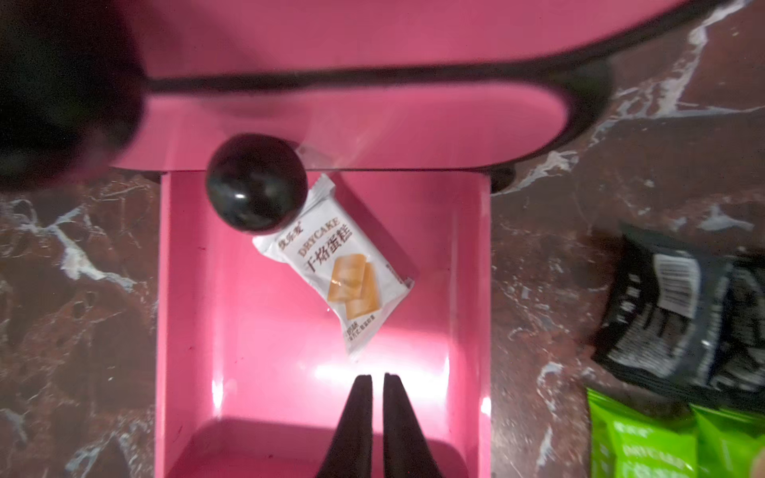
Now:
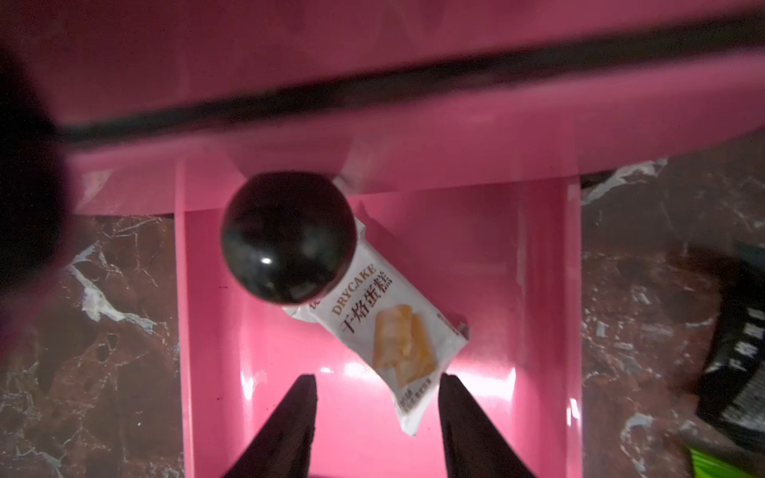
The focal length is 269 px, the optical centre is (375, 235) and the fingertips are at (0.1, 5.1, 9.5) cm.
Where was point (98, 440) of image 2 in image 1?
[66, 395]
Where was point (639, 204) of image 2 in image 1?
[556, 193]
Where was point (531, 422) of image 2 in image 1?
[460, 362]
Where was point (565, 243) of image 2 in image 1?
[481, 214]
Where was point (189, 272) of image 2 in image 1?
[172, 221]
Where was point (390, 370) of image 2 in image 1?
[342, 305]
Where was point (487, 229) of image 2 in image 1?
[433, 204]
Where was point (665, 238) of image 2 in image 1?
[575, 221]
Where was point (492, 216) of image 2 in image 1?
[437, 195]
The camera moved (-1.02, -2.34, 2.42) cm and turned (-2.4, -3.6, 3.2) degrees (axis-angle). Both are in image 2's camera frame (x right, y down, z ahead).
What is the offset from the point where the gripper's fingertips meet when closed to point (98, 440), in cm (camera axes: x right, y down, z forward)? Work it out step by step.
Same point in image 1: (66, 395)
Lens distortion: small
With the camera's turn undone = (66, 395) rotated by (2.4, 3.6, -3.2) degrees = (117, 386)
Shift in y = 386 - 440 = -54 px
Pixels from centre = 386 - 235 = 151 px
Depth = (focal length * move down - pixels from centre * move ahead) / shift = (269 * (-2.34) - 151 * 2.42) / (-54) = (-629.46 - 365.42) / (-54) = -994.88 / (-54) = 18.4 cm
Right of the camera ~ -19.1 cm
Down from the camera ~ 13.2 cm
From the fingertips = (right, down, depth) - fingertips = (-19.1, 13.2, 18.4) - (0.1, 5.1, 9.5) = (-19.2, 8.1, 8.9) cm
Between the fingers? no
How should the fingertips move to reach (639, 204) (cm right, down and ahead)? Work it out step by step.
Same point in image 1: (556, 193)
Lens distortion: small
With the camera's turn undone = (556, 193) rotated by (2.4, 3.6, -3.2) degrees = (580, 168)
Shift in x = 580 - 639 = -59 px
Pixels from centre = 580 - 375 = 205 px
Depth = (focal length * move right - pixels from centre * move ahead) / shift = (269 * (-1.02) - 205 * 2.42) / (-59) = (-274.38 - 496.1) / (-59) = -770.48 / (-59) = 13.1 cm
Right of the camera = (x - centre x) * depth / focal length = (639 - 375) * 13.1 / 269 = 12.9 cm
Down from the camera = (y - centre y) * depth / focal length = (204 - 235) * 13.1 / 269 = -1.5 cm
From the fingertips = (right, down, depth) - fingertips = (12.9, -1.5, 13.1) - (0.1, 5.1, 9.5) = (12.8, -6.6, 3.6) cm
Between the fingers? no
